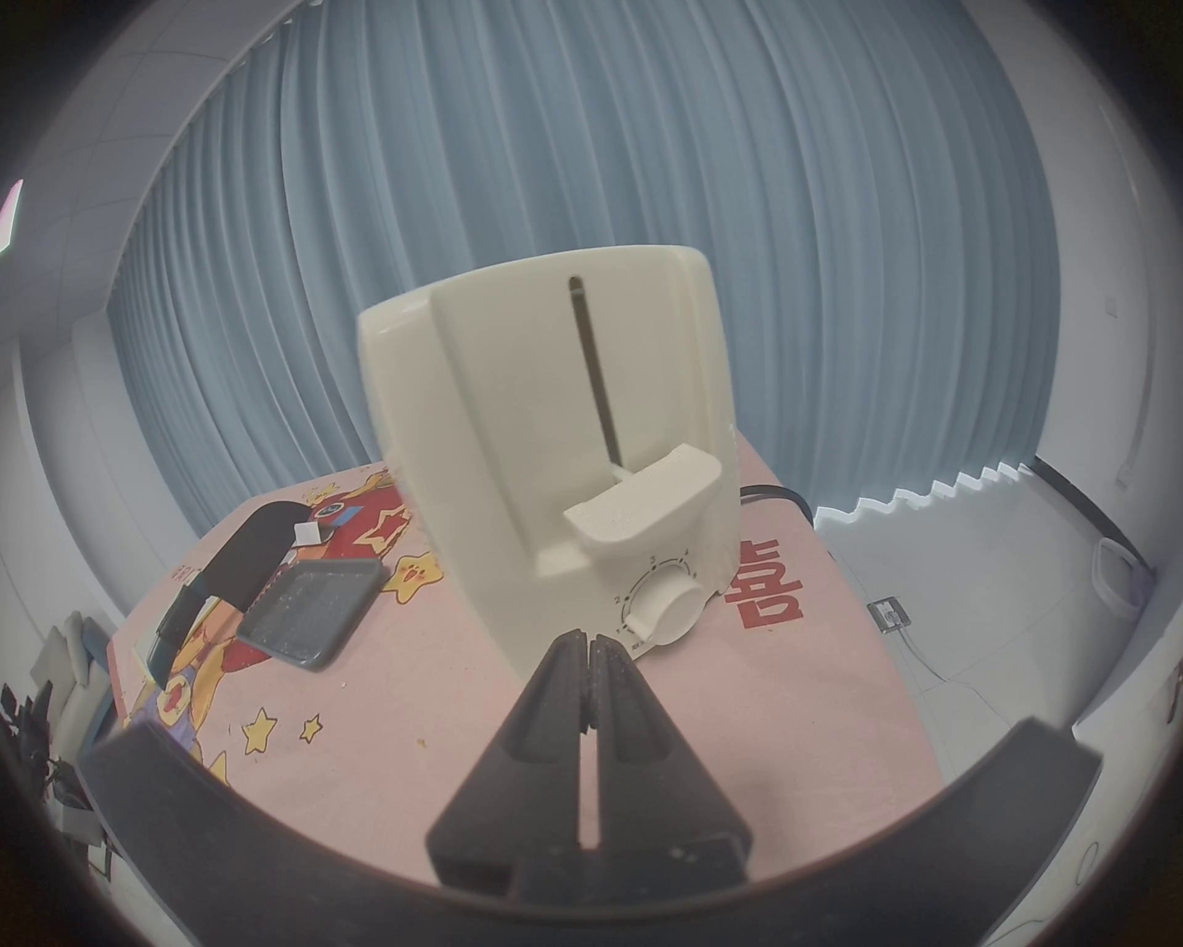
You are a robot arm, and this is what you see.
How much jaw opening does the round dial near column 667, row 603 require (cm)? I'd put it at 3.0cm.
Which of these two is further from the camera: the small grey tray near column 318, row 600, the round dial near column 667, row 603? The small grey tray is further.
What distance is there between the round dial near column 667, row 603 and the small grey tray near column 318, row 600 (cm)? I'd say 28.9cm.
